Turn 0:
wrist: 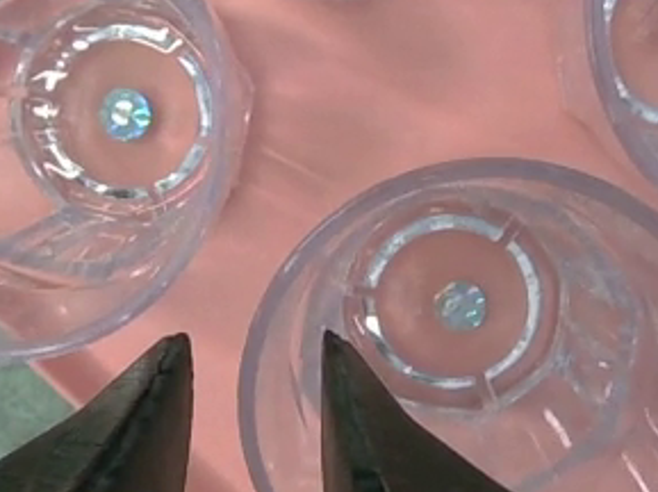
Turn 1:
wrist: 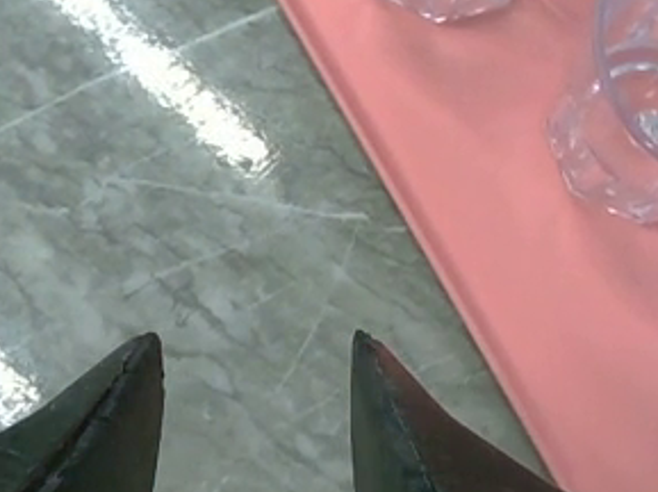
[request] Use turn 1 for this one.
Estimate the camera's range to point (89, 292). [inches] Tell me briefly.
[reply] About 12.3 inches from the camera.
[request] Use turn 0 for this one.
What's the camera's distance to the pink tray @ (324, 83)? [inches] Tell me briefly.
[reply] Roughly 9.1 inches.
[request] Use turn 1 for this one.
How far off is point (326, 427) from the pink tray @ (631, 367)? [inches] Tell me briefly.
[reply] It's about 4.1 inches.
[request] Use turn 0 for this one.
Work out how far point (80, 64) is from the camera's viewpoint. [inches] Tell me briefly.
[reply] 9.1 inches.
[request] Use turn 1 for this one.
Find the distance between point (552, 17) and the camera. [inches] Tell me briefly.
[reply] It's about 12.7 inches away.
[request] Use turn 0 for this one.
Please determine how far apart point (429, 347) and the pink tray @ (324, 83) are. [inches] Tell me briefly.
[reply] 2.9 inches
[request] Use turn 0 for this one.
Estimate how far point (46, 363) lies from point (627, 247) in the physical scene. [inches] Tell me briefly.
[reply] About 6.2 inches.
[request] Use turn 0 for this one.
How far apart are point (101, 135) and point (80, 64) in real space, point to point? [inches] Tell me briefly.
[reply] 0.8 inches or so.
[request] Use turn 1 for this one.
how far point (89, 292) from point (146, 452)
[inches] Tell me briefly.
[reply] About 7.4 inches apart.
